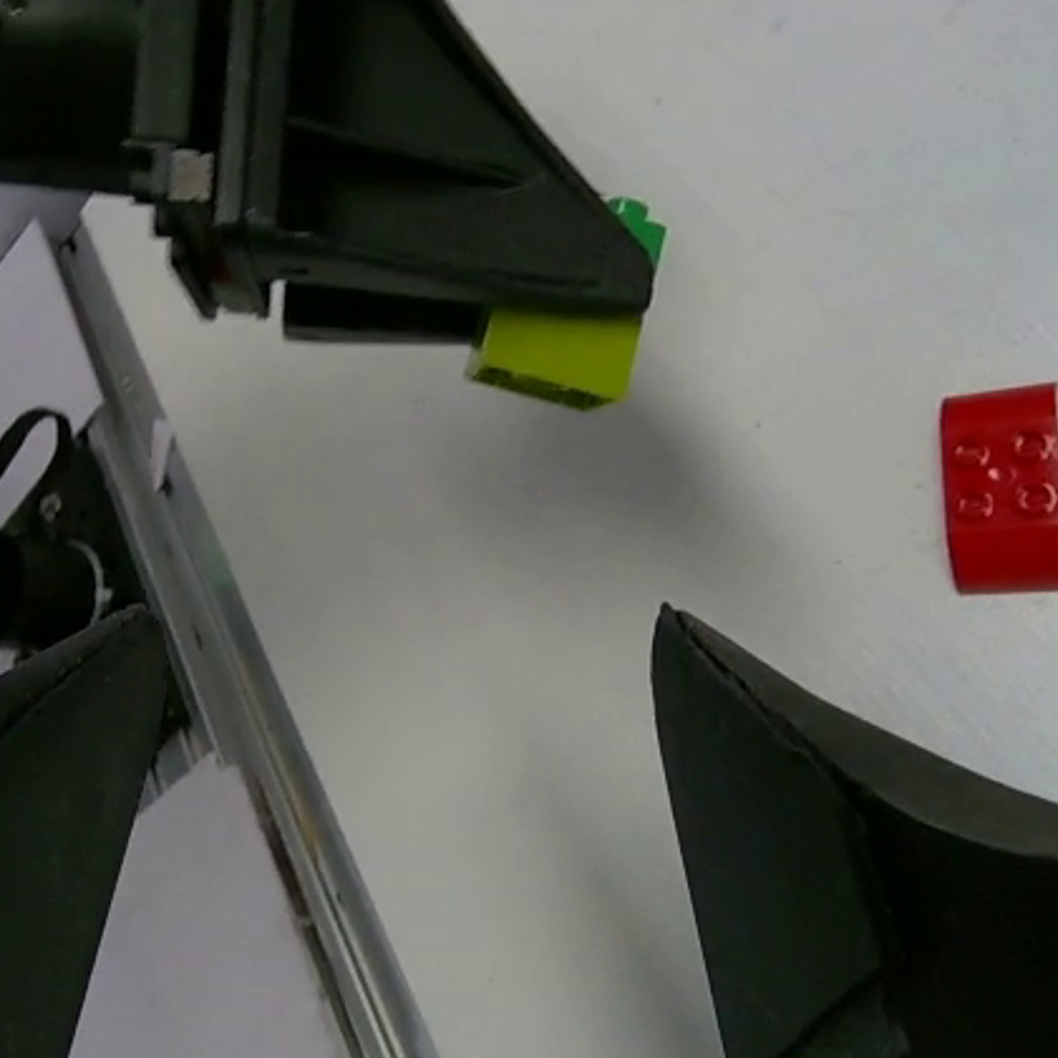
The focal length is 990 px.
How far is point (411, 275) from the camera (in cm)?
18.8
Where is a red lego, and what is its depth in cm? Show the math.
Location: (998, 434)
Opposite edges: (995, 391), (1014, 589)
Size in pixels = sqrt((1014 - 995)**2 + (589 - 391)**2) = 199 px
True size ~ 5.9 cm
Distance from the camera = focal length * true size / size in pixels = 990 * 5.9 / 199 = 29.4 cm
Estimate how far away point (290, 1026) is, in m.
0.42
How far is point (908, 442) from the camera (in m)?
0.32
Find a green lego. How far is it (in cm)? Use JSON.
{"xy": [575, 364], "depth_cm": 20.5}
